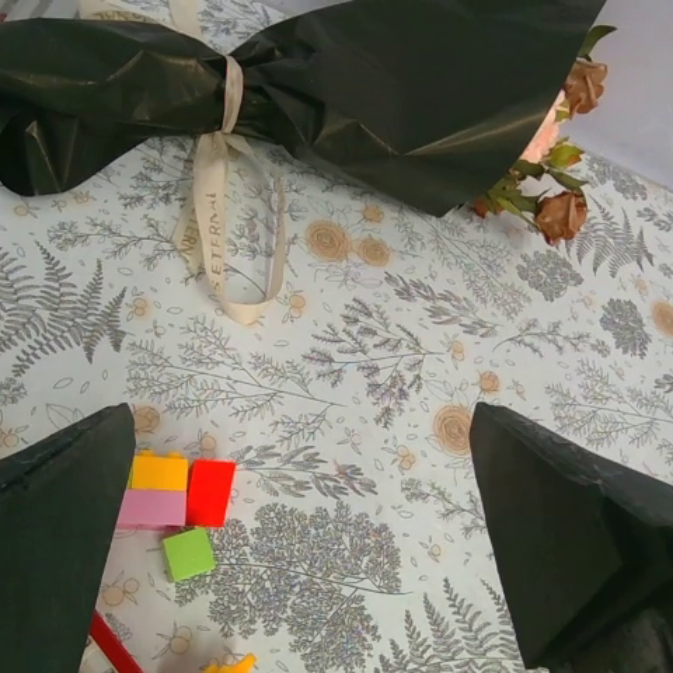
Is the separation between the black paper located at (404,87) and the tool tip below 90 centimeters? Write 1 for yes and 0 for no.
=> 1
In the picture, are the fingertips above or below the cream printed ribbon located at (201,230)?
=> below
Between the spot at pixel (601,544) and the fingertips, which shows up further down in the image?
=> the spot at pixel (601,544)
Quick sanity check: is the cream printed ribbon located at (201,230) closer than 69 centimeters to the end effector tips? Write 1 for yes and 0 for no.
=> 1
